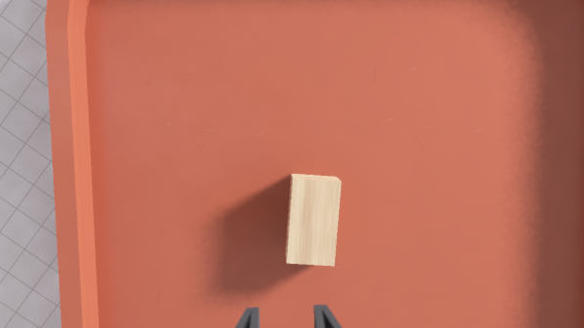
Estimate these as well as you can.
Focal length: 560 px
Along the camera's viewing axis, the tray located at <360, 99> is 217 mm out.
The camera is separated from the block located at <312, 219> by 205 mm.
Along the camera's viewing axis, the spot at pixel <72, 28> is 198 mm out.
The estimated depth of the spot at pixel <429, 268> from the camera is 224 mm.
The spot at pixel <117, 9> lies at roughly 210 mm from the camera.
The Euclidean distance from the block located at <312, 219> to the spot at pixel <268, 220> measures 22 mm.
